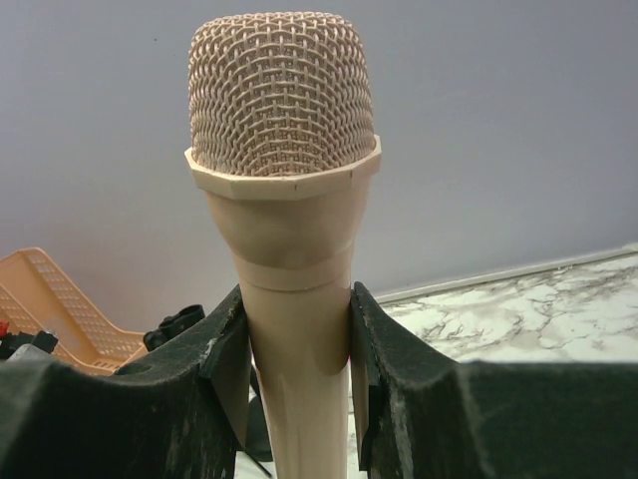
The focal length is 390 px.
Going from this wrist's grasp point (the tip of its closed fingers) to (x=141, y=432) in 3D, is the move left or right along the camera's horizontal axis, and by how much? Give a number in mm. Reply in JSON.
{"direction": "left", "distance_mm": 19}

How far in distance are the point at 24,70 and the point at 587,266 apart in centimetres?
90.9

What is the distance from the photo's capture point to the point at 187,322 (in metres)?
0.450

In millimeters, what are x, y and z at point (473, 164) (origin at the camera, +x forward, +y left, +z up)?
(579, -224, 116)

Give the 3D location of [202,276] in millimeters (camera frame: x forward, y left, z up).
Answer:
(744, 227, -66)

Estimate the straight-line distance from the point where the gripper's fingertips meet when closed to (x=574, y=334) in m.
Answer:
0.477

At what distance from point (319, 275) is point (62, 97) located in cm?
68.7

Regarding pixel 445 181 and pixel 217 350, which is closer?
pixel 217 350

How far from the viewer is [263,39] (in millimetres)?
80

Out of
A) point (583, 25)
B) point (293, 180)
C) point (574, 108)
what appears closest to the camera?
point (293, 180)

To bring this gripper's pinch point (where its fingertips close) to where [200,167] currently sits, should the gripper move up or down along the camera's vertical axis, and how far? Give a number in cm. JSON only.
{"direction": "up", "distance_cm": 3.7}

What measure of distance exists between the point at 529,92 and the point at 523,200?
0.520 ft

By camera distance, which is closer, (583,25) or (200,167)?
(200,167)

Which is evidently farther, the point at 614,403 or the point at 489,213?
the point at 489,213

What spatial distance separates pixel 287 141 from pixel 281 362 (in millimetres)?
66

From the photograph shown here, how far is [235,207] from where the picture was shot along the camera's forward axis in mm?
88

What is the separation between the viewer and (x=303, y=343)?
0.369ft

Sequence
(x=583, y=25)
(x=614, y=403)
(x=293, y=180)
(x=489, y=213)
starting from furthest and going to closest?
1. (x=489, y=213)
2. (x=583, y=25)
3. (x=293, y=180)
4. (x=614, y=403)

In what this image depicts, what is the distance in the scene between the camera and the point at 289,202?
3.37 inches

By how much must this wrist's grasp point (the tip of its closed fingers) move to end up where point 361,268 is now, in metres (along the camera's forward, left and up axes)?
(0.542, -0.075, -0.027)

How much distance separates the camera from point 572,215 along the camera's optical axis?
59.6cm

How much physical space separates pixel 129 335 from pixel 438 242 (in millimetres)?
567

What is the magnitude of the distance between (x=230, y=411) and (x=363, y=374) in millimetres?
33

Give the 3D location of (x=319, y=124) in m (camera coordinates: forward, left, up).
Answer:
(0.084, 0.001, 0.025)

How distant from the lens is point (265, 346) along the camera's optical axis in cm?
11.5

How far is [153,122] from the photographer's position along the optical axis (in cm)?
60.8

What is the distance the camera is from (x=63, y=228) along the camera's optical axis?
73.2 cm
